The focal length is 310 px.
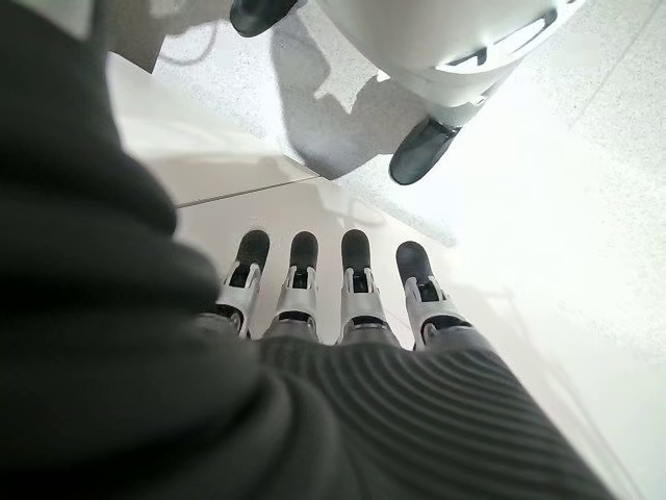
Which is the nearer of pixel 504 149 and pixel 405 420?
pixel 405 420

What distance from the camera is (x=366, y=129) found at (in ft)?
1.750

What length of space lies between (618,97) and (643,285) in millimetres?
297

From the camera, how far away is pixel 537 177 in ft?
1.613

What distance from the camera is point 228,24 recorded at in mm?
544

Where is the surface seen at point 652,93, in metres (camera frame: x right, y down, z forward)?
(0.505, -0.230, 0.429)

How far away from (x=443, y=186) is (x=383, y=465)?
546 millimetres

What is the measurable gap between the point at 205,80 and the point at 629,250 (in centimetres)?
77.0

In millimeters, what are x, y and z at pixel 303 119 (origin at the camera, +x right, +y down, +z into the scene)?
(-5, -236, 552)

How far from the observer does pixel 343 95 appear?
0.529 metres

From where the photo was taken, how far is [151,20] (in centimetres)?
57.2

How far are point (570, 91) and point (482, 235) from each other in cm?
24.4

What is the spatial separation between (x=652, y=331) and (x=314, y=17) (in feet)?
2.483

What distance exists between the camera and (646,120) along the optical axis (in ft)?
1.442

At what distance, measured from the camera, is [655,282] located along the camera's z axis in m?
0.479

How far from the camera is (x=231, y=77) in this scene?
562mm

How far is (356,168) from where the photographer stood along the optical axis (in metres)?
0.550

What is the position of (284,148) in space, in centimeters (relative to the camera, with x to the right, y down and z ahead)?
(-3.9, -19.0, 57.0)

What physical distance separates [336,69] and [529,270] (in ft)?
1.544

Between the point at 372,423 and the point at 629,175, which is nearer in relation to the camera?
the point at 372,423

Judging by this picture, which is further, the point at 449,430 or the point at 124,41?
the point at 124,41
